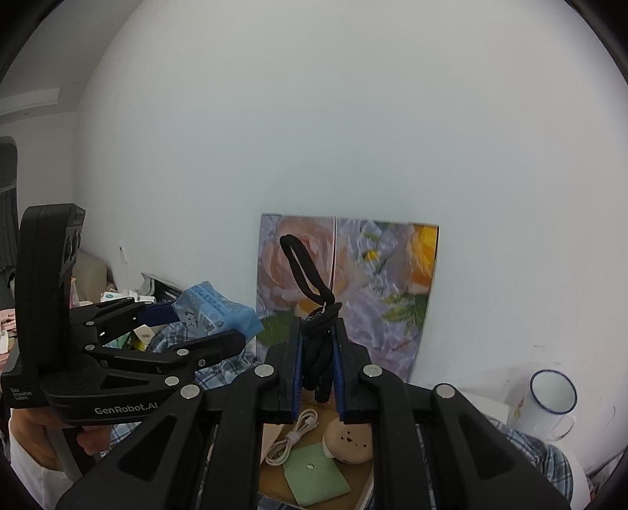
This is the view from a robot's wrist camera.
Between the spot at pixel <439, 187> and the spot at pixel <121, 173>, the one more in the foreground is the spot at pixel <439, 187>.
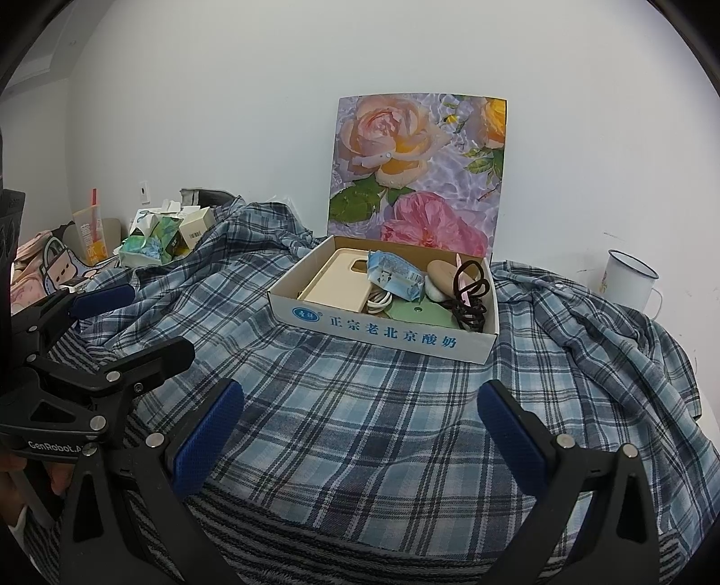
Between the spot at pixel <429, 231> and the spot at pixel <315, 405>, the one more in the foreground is the spot at pixel <315, 405>.
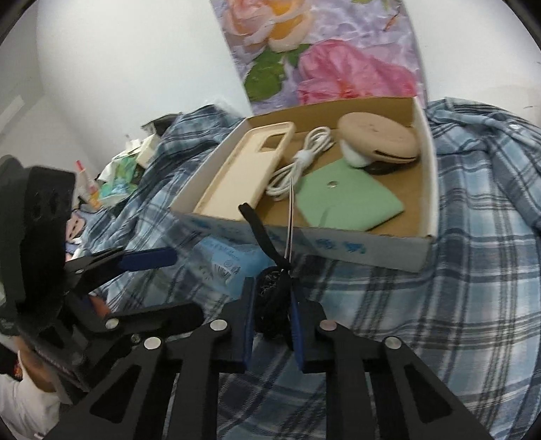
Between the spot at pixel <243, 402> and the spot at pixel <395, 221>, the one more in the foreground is the spot at pixel <243, 402>.
